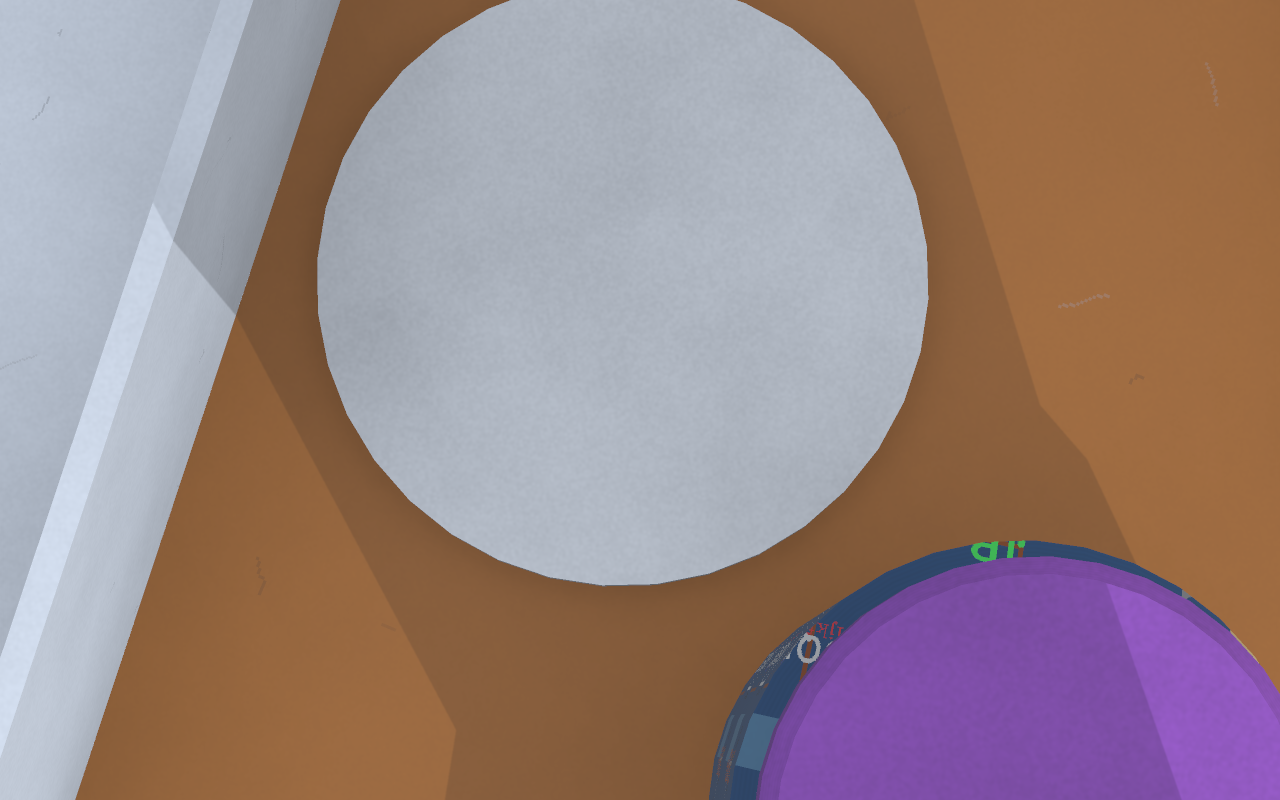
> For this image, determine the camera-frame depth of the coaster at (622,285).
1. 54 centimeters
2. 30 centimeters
1
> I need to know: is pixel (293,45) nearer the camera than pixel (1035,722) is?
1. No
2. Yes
1
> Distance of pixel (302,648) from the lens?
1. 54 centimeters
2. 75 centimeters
1
